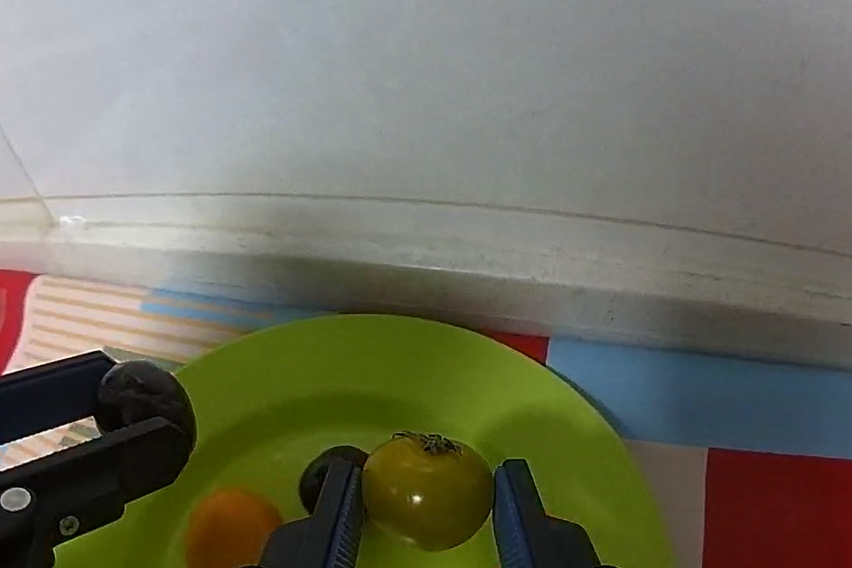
Quick check: is the yellow-green fruit near column 427, row 490 less than 5 cm wide? Answer yes or no. yes
Ignoring left and right, is the lime-green plate near column 322, row 389 up or down from the yellow-green fruit near column 427, row 490 in the picture? up
Seen from the camera, does the lime-green plate near column 322, row 389 appear closer or farther than the yellow-green fruit near column 427, row 490? farther
